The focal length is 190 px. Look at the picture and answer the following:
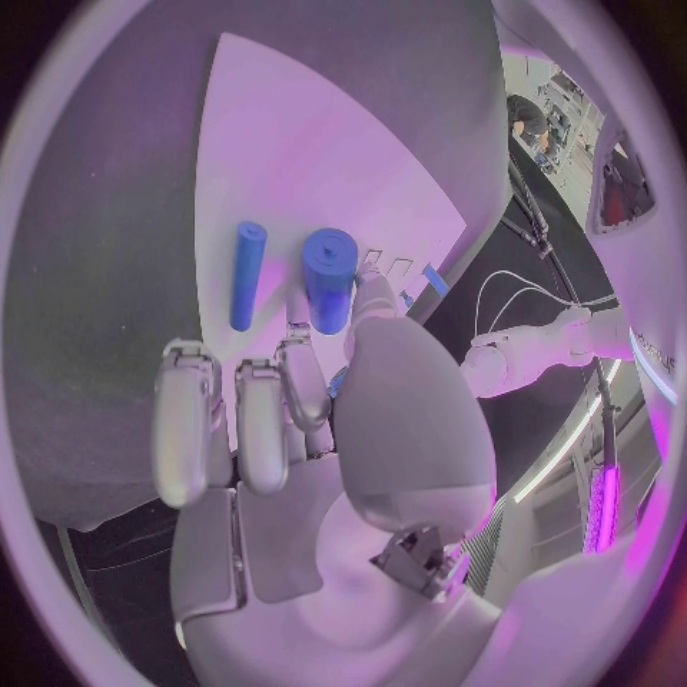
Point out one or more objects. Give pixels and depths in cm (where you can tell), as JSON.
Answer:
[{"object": "short blue cylinder", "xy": [331, 276]}, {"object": "thinner blue rod", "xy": [245, 276], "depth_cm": 8.5}]

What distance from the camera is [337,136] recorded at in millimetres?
76

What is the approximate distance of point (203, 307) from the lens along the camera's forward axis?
95 mm

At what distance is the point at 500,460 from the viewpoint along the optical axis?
716 millimetres

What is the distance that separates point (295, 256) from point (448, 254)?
0.340 meters

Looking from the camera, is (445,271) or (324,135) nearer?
(324,135)

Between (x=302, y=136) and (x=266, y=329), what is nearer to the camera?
(x=302, y=136)

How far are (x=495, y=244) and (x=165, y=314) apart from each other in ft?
2.823

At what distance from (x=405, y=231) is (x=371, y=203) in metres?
0.067

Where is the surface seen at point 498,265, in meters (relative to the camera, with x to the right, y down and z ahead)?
(0.597, -0.229, 0.544)

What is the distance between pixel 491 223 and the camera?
433mm

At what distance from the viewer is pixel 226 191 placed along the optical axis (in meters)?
0.065

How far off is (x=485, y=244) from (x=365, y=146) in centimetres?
73.5

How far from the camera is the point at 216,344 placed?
119 mm

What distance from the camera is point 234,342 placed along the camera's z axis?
0.130 meters

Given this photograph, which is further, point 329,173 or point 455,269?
point 455,269

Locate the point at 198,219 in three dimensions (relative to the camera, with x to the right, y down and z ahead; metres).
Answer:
(-0.060, -0.042, 0.064)

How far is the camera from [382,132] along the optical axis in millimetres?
86
